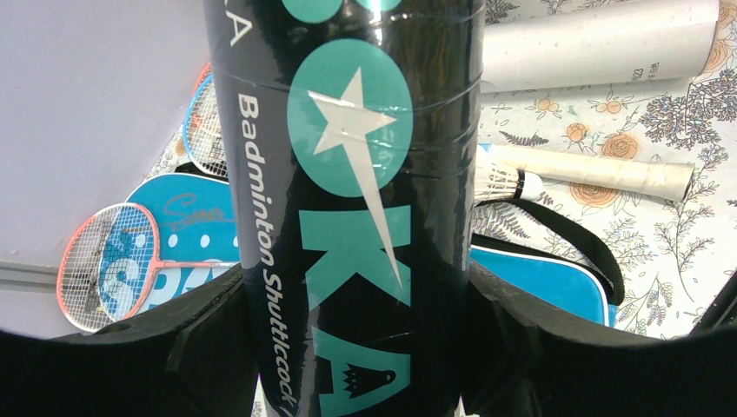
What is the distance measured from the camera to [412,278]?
0.083m

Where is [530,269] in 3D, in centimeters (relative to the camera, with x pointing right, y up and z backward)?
(13.9, -5.0, -32.3)

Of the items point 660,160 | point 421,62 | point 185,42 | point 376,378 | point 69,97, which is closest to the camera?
point 421,62

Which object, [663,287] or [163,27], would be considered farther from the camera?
[163,27]

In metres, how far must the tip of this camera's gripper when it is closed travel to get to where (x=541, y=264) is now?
0.228

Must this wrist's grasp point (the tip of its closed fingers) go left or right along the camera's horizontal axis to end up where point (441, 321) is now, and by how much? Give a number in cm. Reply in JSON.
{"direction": "right", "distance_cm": 2.0}

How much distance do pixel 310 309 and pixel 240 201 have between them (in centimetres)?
2.9

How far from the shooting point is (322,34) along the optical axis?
2.54 inches

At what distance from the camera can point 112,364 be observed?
0.049 m

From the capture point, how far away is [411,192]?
7.6cm

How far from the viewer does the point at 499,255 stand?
1.111 feet

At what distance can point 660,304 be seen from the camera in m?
0.292

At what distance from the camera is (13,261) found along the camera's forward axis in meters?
0.593

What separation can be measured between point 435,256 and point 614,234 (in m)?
0.305

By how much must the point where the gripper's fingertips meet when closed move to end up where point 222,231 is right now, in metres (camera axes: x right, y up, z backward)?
(-0.199, -0.007, -0.357)

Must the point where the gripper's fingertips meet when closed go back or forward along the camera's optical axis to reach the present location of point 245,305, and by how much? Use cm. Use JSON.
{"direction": "back", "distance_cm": 5.0}

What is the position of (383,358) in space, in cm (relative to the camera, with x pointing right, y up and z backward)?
(0.3, -3.5, -8.9)

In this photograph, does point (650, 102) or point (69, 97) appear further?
point (69, 97)

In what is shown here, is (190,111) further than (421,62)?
Yes

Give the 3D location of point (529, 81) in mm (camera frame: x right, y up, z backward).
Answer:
(152, 125, -354)

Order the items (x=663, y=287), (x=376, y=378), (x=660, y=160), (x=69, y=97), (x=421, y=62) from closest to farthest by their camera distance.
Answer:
(x=421, y=62) → (x=376, y=378) → (x=663, y=287) → (x=660, y=160) → (x=69, y=97)

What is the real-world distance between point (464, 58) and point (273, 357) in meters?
0.084

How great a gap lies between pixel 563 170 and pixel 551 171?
0.010 m

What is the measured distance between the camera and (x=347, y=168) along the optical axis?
73mm

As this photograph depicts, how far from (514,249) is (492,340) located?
0.880 ft

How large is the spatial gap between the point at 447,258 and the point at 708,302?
0.311 m

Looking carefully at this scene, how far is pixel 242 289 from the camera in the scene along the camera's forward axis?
0.100m
